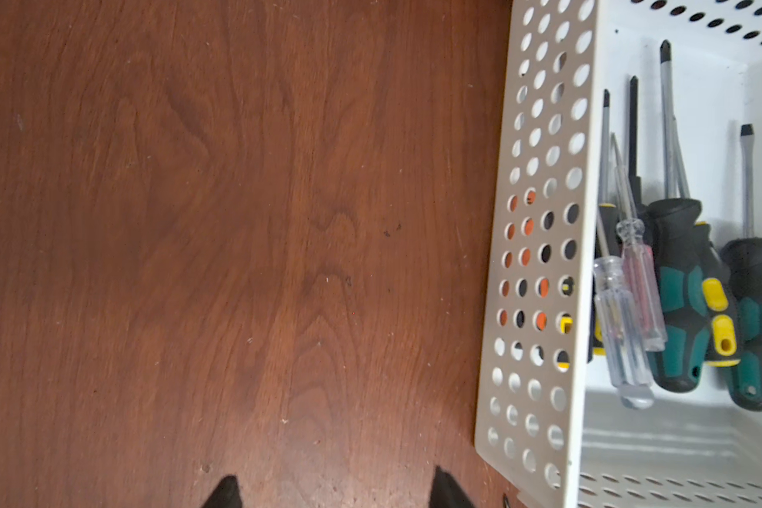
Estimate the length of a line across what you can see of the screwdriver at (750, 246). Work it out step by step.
Real span ≈ 17.7 cm
Edges: (744, 125), (759, 410)
Apparent span = √((759 − 744)² + (410 − 125)²) = 285 px
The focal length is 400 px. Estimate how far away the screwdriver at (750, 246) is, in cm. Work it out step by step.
Depth = focal length × real span / apparent span = 400 × 17.7 / 285 = 24.8 cm
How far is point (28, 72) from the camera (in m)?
0.203
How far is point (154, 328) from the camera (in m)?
0.205
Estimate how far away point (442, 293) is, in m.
0.235
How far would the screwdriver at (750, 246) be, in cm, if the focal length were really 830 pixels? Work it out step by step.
Depth = focal length × real span / apparent span = 830 × 17.7 / 285 = 51.5 cm
